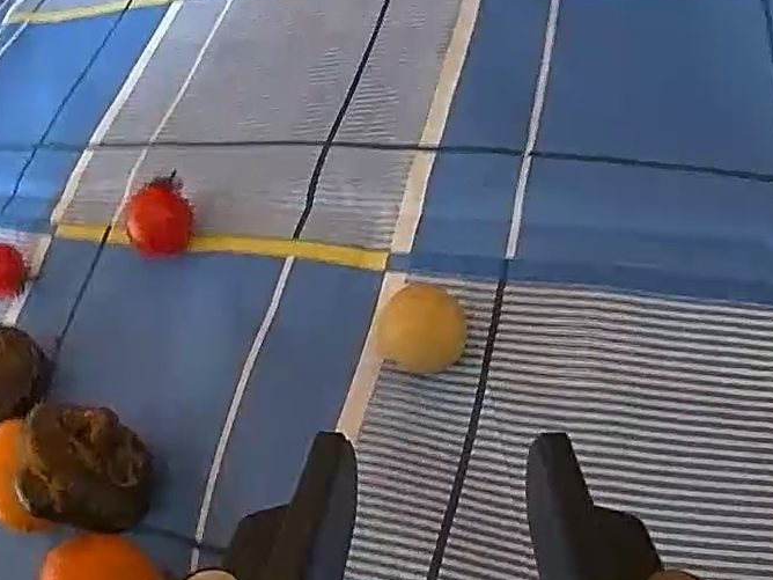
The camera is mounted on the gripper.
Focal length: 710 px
Project the centers of the pale yellow fruit @ (419, 324) and the dark brown wrinkled fruit @ (85, 470) onto the image's horizontal axis. Which end of the resulting interval, right or left, comes from the pale yellow fruit @ (419, 324)? right
Sorting the pale yellow fruit @ (419, 324) and the dark brown wrinkled fruit @ (85, 470) by pixel x in ascending order, which comes first, the pale yellow fruit @ (419, 324) or the dark brown wrinkled fruit @ (85, 470)? the dark brown wrinkled fruit
Sliding a ruler held flat across the picture from its bottom edge upward, which of the pale yellow fruit @ (419, 324) or the dark brown wrinkled fruit @ (85, 470) does the ruler reach first? the dark brown wrinkled fruit
